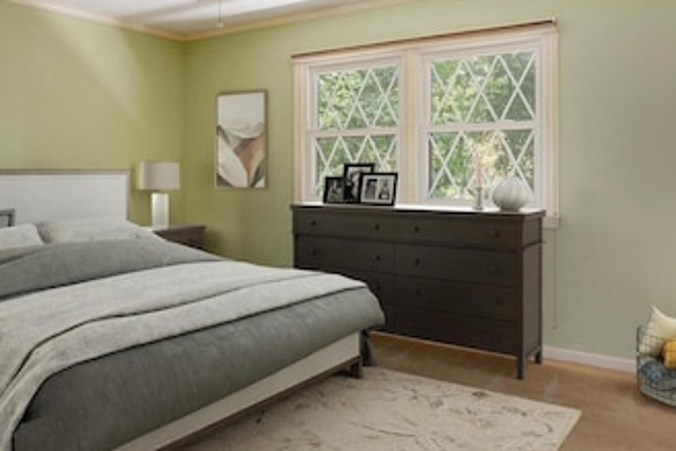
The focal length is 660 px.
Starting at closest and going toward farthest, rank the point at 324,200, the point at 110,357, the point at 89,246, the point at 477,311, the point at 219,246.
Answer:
1. the point at 110,357
2. the point at 89,246
3. the point at 477,311
4. the point at 324,200
5. the point at 219,246

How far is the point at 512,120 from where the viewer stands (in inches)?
179

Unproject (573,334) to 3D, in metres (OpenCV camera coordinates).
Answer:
(1.44, 0.66, 4.39)

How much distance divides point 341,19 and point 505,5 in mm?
1278

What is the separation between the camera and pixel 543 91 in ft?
14.3

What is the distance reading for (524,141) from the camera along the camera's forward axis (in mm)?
4511

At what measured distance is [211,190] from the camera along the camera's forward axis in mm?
5897

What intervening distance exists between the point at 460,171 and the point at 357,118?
0.93 meters

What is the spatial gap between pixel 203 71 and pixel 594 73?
3282 millimetres

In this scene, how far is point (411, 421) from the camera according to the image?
3.29m

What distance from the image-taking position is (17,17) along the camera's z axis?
177 inches

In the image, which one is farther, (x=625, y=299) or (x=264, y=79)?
(x=264, y=79)

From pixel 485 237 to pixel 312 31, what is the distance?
88.5 inches

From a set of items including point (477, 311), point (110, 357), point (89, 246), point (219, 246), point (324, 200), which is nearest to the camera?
point (110, 357)

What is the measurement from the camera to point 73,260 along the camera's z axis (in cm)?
323

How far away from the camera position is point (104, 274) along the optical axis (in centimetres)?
333

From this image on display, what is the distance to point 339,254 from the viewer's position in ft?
15.4

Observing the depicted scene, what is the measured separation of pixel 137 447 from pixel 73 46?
3.59 m

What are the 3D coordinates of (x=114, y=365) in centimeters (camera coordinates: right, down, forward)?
(-78, 48, 229)

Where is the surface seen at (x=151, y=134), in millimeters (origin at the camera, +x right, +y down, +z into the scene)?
(-1647, -800, 5659)

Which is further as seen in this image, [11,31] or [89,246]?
[11,31]

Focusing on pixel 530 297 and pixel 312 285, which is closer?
pixel 312 285

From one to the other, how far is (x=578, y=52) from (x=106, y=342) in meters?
3.32
